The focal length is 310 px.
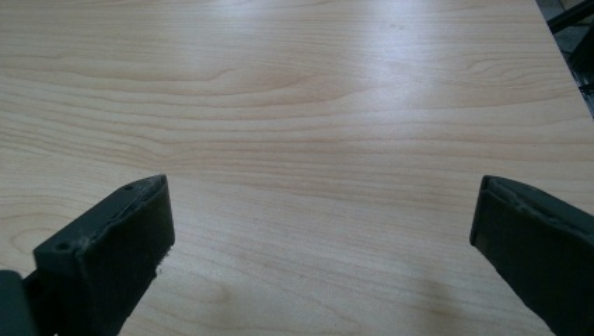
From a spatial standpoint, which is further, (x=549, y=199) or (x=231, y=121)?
(x=231, y=121)

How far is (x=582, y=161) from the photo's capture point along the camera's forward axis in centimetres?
13.5

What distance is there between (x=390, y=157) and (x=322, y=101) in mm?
52

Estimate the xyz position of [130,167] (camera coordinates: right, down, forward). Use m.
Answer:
(-0.085, -0.001, 0.156)

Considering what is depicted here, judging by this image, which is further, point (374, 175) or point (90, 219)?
point (374, 175)

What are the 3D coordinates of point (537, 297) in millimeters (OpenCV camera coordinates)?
(52, 28, 65)

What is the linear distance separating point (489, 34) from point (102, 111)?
253 mm

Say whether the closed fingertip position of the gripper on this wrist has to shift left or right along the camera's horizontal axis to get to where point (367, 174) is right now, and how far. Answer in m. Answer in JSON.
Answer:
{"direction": "right", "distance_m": 0.024}

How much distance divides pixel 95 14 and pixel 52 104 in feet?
0.399

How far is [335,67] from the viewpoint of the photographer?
7.50 inches

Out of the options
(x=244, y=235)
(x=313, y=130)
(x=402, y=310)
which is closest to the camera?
(x=402, y=310)

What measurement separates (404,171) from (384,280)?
0.052 m

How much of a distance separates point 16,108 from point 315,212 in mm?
206

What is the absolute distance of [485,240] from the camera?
0.260ft

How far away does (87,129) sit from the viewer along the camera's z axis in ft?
0.579

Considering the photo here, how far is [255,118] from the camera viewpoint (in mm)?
170

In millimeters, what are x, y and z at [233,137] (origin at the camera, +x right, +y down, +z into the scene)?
(-33, -16, 162)

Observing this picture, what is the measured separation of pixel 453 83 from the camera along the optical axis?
17.3 centimetres

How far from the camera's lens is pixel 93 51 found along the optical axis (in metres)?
0.229

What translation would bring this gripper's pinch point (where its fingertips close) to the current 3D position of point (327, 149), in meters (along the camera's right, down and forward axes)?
(0.007, -0.018, 0.040)

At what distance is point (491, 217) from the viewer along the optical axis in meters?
0.076

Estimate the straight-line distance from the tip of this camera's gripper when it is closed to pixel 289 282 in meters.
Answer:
0.037

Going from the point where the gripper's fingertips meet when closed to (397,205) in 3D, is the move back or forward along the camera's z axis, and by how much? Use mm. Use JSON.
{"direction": "forward", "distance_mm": 18}

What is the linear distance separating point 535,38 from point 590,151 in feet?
0.313

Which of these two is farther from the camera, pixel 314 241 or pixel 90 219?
pixel 314 241

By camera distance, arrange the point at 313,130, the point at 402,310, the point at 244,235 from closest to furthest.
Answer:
the point at 402,310 < the point at 244,235 < the point at 313,130

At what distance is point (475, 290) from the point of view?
107 millimetres
